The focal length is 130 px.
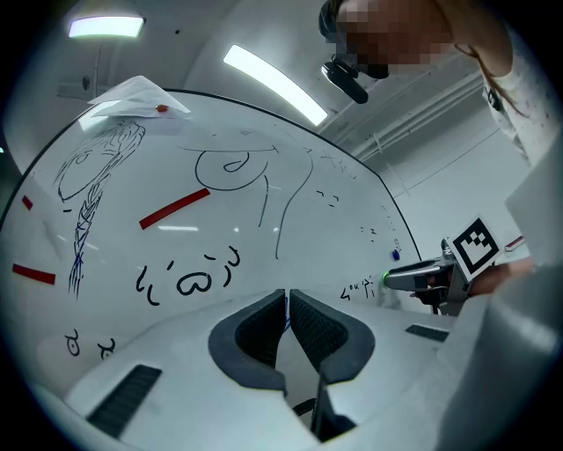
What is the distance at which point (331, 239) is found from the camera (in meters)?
0.197

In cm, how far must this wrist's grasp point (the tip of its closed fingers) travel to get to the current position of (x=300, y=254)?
5.3

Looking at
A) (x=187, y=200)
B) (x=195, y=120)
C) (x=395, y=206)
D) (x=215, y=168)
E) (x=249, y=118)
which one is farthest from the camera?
(x=395, y=206)

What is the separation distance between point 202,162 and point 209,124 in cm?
12.3

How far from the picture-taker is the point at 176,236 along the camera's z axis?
10.3 centimetres

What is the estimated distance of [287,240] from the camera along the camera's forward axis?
0.159 m

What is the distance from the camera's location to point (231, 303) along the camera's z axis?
0.354 ft

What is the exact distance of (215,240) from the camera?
12.0cm

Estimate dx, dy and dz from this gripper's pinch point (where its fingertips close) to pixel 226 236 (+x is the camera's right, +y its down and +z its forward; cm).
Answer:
(-6.5, -4.2, 1.7)

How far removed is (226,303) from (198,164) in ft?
0.555

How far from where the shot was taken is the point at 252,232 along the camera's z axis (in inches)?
5.60

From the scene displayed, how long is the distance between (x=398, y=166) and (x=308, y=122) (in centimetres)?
167.1

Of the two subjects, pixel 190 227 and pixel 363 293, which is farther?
pixel 363 293

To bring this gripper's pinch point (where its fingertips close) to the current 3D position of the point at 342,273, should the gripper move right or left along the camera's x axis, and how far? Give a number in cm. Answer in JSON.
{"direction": "right", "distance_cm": 7.7}

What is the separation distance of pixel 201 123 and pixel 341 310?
336 millimetres

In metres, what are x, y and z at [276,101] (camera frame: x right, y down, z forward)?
(-0.096, -1.842, 1.557)

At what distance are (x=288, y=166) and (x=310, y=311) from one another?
9.10 inches

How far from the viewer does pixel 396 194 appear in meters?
1.709

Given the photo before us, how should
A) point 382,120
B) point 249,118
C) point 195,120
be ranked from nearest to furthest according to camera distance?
point 195,120 < point 249,118 < point 382,120

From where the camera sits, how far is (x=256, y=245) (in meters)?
0.137

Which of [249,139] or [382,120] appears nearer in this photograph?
[249,139]

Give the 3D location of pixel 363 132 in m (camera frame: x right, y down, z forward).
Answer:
(1.478, -1.699, 1.922)

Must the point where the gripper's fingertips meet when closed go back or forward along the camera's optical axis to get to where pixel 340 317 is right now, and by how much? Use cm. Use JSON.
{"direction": "back", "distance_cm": 4.7}

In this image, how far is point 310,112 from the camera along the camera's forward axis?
118.7 cm

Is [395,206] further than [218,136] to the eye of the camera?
Yes

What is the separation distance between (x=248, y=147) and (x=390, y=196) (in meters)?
0.694

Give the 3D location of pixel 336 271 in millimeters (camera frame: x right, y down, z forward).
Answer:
(74, 64, 170)
